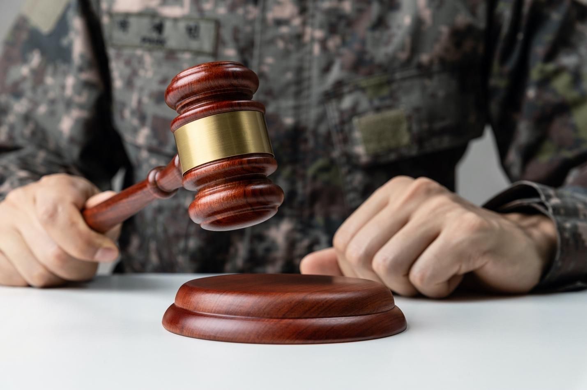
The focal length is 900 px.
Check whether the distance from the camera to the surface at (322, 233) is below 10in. no
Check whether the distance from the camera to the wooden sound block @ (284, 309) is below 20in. yes
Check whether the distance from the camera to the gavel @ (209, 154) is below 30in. yes
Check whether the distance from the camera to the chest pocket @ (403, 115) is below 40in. yes
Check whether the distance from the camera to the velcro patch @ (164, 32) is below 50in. yes
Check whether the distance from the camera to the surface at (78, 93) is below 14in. no
